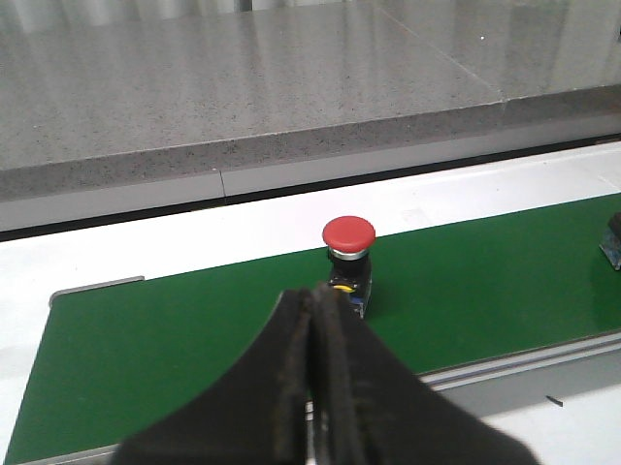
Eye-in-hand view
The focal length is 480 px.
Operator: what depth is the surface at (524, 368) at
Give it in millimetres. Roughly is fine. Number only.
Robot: 344
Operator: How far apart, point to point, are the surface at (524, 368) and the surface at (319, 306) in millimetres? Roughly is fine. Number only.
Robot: 301
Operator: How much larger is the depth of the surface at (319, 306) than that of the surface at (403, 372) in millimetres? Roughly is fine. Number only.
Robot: 25
